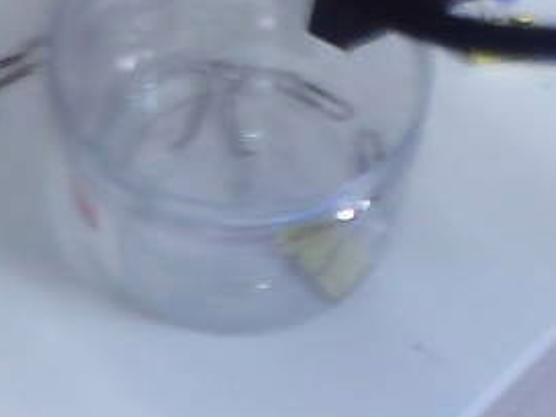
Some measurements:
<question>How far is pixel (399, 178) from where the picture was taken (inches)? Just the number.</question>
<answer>11.7</answer>
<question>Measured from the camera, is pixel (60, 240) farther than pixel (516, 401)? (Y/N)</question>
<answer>N</answer>
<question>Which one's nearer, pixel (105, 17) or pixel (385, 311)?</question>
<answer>pixel (385, 311)</answer>
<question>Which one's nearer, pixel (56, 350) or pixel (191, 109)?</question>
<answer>pixel (56, 350)</answer>
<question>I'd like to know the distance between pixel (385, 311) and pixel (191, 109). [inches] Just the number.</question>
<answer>3.7</answer>
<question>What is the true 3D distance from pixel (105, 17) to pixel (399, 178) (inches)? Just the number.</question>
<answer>4.6</answer>
